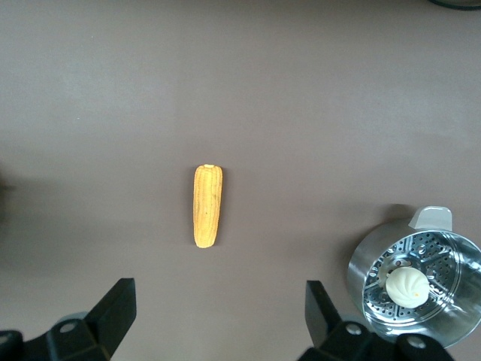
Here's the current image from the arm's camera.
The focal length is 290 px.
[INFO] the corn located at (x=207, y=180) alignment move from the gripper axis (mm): 47 to the left / 21 up
